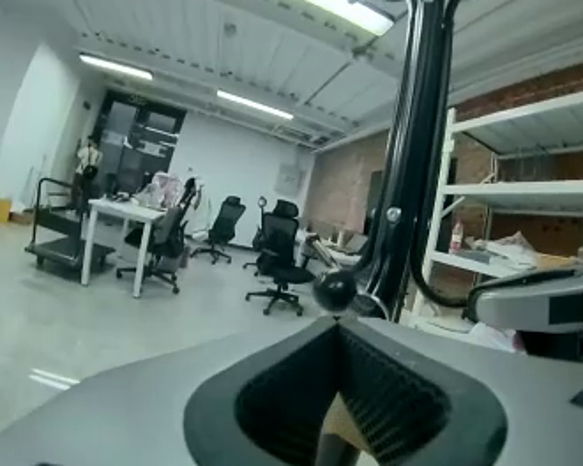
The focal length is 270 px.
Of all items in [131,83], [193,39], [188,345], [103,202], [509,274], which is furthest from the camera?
[131,83]

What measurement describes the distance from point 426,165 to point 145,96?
18.988 ft

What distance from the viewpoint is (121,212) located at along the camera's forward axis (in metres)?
2.15

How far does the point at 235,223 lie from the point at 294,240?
160.3 cm

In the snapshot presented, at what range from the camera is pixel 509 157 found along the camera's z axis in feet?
5.10

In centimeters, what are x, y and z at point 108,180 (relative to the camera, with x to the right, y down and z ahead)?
(-181.3, -45.5, 237.7)

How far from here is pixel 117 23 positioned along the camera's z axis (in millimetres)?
2596

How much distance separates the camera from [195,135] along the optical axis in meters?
4.91

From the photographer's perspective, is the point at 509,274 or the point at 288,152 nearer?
the point at 509,274

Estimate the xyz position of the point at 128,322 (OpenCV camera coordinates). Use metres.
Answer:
(-1.237, 0.697, 1.894)

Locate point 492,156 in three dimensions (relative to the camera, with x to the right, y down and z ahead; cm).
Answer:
(157.0, -56.8, 167.4)

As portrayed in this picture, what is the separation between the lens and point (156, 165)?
487.1 centimetres

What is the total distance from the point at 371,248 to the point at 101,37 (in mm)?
4958

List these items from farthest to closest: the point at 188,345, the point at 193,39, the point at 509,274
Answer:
the point at 193,39
the point at 188,345
the point at 509,274

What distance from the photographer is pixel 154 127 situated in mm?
4747

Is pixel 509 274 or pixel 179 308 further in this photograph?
pixel 179 308

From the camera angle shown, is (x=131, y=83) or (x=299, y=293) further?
(x=131, y=83)

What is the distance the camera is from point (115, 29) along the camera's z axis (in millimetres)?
2724

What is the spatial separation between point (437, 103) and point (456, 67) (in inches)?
111.23

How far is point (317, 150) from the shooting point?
5309 millimetres

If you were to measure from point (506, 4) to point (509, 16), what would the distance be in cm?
13.8

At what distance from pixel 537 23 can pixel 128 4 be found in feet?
13.46

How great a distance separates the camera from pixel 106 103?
445.5 cm
